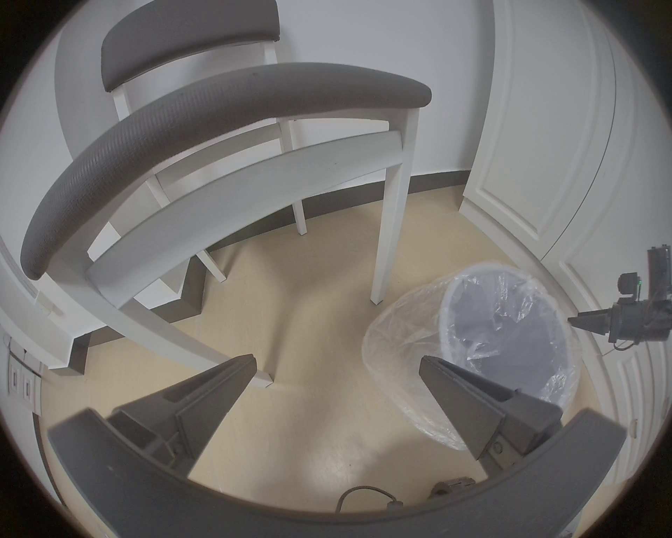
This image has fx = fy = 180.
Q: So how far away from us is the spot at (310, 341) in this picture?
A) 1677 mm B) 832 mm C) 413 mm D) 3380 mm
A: C)
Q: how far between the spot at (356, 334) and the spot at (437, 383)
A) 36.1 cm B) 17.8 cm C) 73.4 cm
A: A)
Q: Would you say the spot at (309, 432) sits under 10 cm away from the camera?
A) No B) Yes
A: A)
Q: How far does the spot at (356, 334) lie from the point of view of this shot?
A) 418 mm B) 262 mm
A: A)
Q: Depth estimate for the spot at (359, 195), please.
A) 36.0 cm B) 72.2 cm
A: B)
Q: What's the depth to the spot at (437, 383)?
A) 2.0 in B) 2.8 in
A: B)
